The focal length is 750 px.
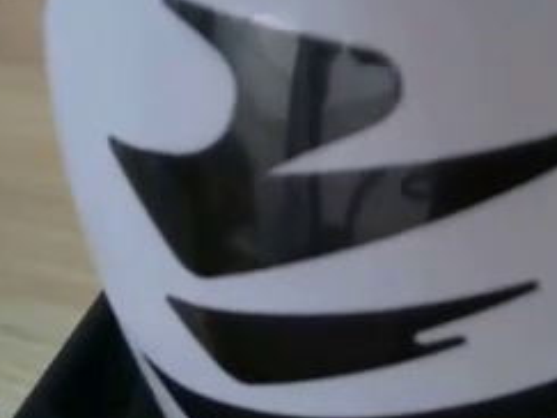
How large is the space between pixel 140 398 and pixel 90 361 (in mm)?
10

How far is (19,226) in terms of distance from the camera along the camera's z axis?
0.284 m

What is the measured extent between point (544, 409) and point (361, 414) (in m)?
0.015

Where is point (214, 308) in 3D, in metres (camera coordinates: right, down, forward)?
(-0.005, 0.009, 0.065)

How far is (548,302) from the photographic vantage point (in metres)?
0.055

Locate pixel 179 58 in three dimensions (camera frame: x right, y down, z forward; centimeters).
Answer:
(-0.7, -1.1, 5.8)

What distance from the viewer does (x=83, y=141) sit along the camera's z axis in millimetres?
68

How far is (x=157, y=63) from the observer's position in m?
0.059

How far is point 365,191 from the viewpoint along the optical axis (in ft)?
0.179

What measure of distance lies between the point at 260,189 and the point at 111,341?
0.153 ft

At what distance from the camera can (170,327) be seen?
70mm

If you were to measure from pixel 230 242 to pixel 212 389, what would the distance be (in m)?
0.017

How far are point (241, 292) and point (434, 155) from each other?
0.020 m

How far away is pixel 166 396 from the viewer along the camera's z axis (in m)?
0.077

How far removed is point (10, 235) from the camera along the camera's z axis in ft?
0.922

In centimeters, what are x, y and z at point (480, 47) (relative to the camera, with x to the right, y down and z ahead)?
(1.3, -1.1, 4.9)

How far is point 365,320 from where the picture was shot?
58mm
